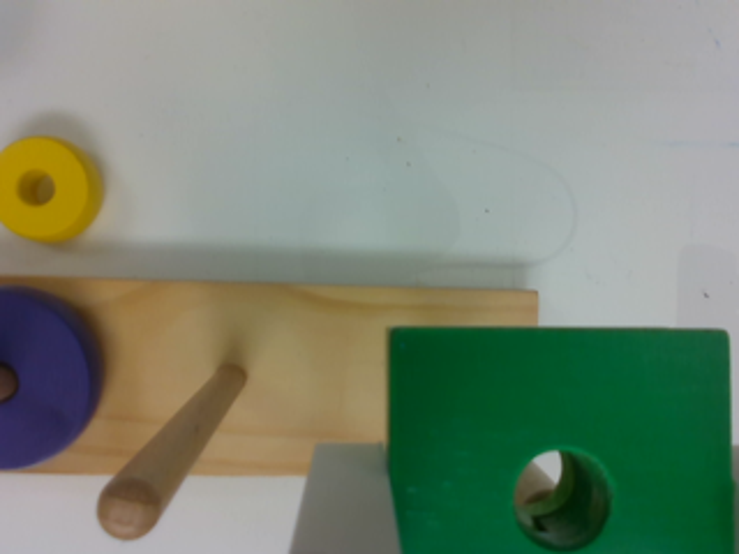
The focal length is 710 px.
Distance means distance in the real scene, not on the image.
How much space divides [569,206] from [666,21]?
3.95 inches

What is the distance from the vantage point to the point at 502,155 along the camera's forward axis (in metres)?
0.342

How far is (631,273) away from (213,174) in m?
0.207

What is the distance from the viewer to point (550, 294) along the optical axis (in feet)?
1.128

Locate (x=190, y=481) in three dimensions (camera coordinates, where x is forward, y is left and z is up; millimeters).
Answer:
(339, 86, -98)

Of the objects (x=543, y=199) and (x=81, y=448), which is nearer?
(x=81, y=448)

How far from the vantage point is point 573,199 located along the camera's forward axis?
34.4 cm

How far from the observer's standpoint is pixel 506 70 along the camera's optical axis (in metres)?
0.341

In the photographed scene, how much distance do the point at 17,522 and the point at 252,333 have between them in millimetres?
146

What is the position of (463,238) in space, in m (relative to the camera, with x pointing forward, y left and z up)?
(0.342, -0.044, 0.018)

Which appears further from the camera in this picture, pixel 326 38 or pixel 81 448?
pixel 326 38

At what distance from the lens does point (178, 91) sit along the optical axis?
0.335 m

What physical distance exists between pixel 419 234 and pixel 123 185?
0.142 m

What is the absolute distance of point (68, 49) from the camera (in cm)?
33.3

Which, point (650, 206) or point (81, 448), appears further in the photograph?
point (650, 206)

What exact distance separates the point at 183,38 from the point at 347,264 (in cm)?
13.1

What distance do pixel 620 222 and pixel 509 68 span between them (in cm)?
9.2

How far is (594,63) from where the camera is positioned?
0.343m

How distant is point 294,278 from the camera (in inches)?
13.34

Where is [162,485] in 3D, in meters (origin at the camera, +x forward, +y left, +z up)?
(0.161, 0.047, -0.048)

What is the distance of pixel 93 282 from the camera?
1.032 ft
